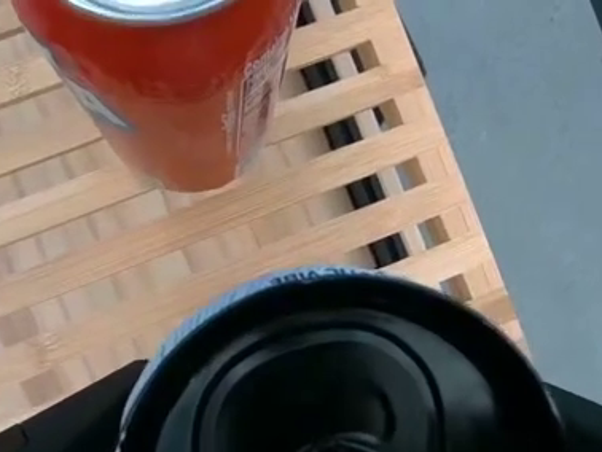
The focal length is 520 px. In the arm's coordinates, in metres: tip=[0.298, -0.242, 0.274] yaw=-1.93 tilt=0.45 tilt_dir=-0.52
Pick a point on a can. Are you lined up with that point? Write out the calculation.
Can: at (168, 64)
Where the gripper would land: (319, 378)
Error right in the picture: about -0.032 m
Error up in the picture: about 0.062 m
Picture right, in the arm's axes = (cos(yaw), sin(yaw)) = (cos(-1.93), sin(-1.93)) = (-0.352, -0.936)
Picture up, in the arm's axes = (-sin(yaw), cos(yaw)) = (0.936, -0.352)
Move = error right * picture right + error up * picture up = -0.032 * (-0.352, -0.936) + 0.062 * (0.936, -0.352) = (0.069, 0.008) m
Goal = tip + move = (0.298, -0.242) + (0.069, 0.008) = (0.367, -0.234) m
Distance to move = sqrt(0.069^2 + 0.008^2) = 0.069 m
Lined up (within 0.02 m)? 0.069 >= 0.02, so no
